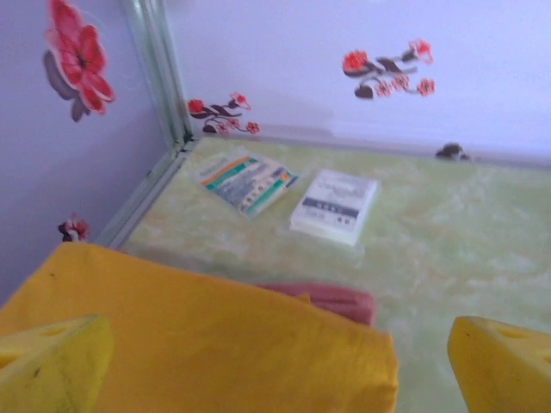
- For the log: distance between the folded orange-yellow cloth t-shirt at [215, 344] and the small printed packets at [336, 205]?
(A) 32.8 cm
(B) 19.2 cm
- (B) 19.2 cm
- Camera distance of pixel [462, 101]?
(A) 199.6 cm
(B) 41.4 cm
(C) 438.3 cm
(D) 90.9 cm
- (B) 41.4 cm
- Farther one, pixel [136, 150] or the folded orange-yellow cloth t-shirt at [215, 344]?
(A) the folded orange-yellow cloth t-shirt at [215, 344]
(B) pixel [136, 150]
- (B) pixel [136, 150]
